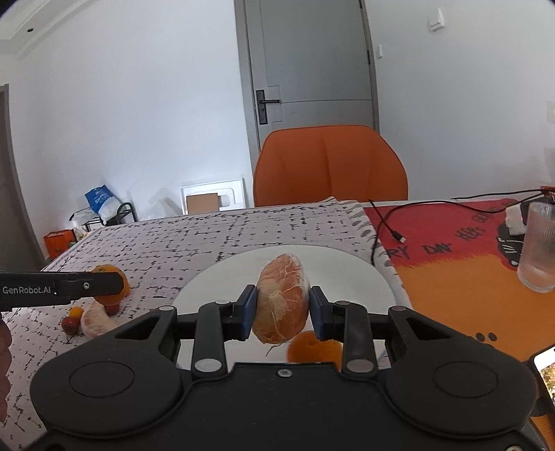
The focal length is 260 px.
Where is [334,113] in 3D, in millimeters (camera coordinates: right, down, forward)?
(324, -760, 1567)

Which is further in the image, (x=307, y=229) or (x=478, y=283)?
(x=307, y=229)

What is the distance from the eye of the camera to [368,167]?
770 millimetres

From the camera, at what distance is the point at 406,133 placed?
121.6 centimetres

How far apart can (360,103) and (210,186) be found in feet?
3.864

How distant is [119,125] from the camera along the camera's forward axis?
1555mm

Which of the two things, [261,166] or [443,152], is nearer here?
[261,166]

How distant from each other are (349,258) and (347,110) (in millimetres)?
1558

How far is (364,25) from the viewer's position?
128.7 cm

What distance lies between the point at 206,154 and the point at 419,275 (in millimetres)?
1657

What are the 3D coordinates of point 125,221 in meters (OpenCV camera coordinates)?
(-1.255, -0.057, 1.753)

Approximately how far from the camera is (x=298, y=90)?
59.32 inches

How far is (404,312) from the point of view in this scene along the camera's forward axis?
85mm

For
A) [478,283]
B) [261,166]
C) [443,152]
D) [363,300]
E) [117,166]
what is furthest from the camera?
[117,166]

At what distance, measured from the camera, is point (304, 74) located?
146.0 centimetres

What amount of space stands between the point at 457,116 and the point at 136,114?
1.948 metres

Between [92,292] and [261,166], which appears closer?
[92,292]

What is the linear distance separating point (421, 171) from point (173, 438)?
4.375 feet

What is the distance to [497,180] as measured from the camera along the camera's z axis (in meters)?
0.593

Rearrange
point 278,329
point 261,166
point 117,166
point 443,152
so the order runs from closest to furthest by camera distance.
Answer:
point 278,329 → point 261,166 → point 443,152 → point 117,166

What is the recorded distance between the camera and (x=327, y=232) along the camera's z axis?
0.417 metres

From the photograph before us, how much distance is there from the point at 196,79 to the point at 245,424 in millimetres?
1858

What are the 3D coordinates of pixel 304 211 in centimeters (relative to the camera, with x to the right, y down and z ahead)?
(3.7, -3.5, 51.0)
